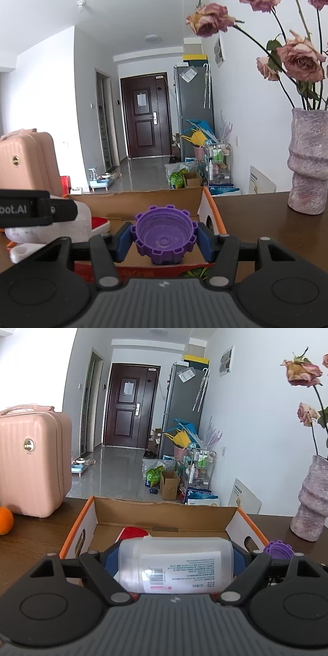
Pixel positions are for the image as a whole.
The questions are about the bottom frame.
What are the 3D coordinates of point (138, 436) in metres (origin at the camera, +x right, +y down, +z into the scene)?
(-0.630, -1.352, 4.421)

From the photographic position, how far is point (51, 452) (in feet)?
1.063

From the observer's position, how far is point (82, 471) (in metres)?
2.565

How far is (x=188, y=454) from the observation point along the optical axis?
6.790 ft

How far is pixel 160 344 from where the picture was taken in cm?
327.6

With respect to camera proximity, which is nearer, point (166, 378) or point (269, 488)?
point (269, 488)

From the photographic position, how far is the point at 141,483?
2648 millimetres

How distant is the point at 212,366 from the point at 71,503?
9.019 feet

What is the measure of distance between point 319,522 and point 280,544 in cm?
37.5

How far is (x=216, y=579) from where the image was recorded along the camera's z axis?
0.344 feet

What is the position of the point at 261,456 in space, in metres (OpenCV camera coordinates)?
(0.633, -0.239, 1.102)

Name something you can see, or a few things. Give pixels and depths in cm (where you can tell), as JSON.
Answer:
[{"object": "open cardboard box", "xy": [167, 512], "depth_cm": 39.7}, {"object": "pink case", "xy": [21, 464], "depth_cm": 30.2}, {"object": "brown table", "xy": [19, 555], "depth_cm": 26.2}, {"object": "clear plastic bottle", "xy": [177, 564]}]

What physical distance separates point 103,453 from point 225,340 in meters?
3.135

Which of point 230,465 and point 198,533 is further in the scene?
point 230,465

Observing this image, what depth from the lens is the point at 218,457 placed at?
184.6 centimetres

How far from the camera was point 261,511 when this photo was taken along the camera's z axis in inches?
40.88

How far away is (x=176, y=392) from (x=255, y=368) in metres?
1.601

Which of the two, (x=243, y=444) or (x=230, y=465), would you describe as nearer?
(x=243, y=444)
